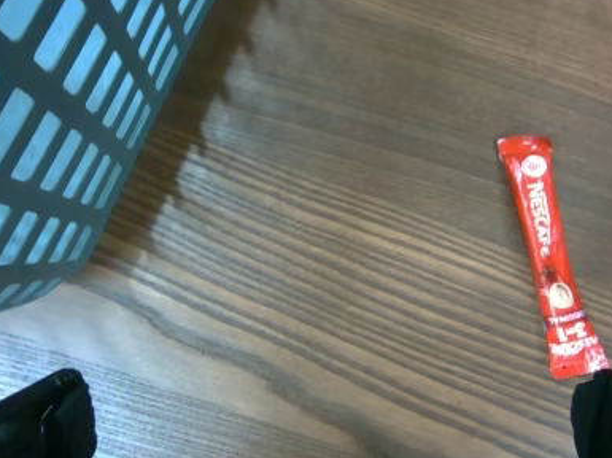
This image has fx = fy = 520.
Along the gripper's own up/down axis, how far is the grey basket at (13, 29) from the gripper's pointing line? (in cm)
5.5 cm up
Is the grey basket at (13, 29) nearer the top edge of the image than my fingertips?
Yes
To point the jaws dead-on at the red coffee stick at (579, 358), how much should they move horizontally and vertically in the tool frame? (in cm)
14.6 cm right, then 14.6 cm down
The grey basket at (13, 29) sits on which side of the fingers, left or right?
Left
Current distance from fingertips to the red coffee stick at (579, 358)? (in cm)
27.0 cm
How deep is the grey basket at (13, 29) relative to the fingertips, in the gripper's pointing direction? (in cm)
8.6 cm
